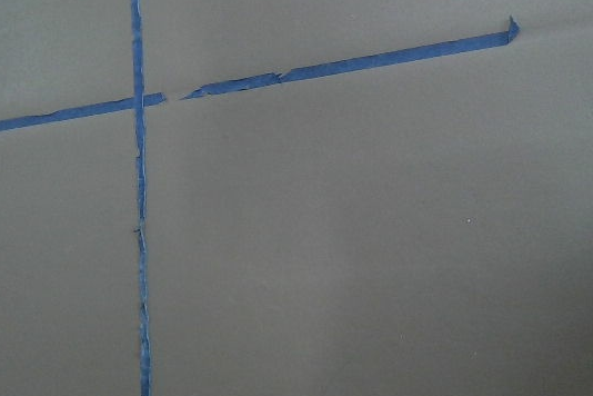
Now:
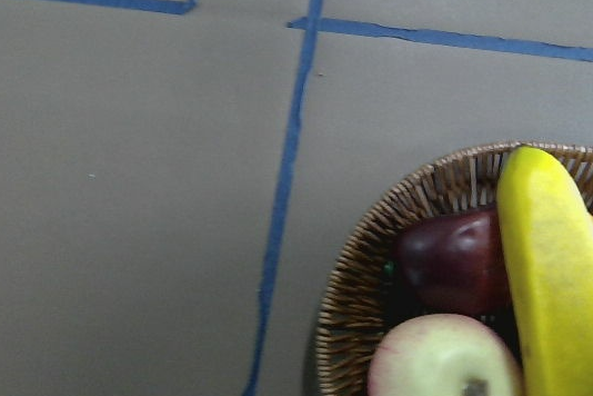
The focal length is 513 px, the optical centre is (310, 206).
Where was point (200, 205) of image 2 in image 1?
[591, 226]
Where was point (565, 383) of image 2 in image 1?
out of view
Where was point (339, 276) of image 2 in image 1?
out of view
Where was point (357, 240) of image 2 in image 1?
out of view
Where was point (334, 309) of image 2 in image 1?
out of view
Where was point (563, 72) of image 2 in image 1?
out of view
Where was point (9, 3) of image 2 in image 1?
[332, 82]
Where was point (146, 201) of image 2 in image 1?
[531, 235]
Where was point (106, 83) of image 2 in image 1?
[452, 131]
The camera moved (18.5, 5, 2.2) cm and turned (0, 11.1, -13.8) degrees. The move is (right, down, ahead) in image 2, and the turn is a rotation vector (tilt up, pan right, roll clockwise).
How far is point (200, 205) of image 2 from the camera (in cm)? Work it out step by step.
In image 1: (591, 226)
Lens distortion: small
With the camera's turn undone = (591, 226) rotated by (0, -11.1, 13.8) degrees = (462, 274)
Shift in x = 462 - 200 = 262 px
Pixels from centre = 462 - 310 = 152 px
Depth = (focal length * move right - pixels from centre * move ahead) / shift = (513 * 18.5 - 152 * 2.2) / 262 = (9490.5 - 334.4) / 262 = 9156.1 / 262 = 34.9 cm
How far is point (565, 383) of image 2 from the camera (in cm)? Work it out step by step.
In image 1: out of view, so can't triangulate
Depth: about 22.4 cm
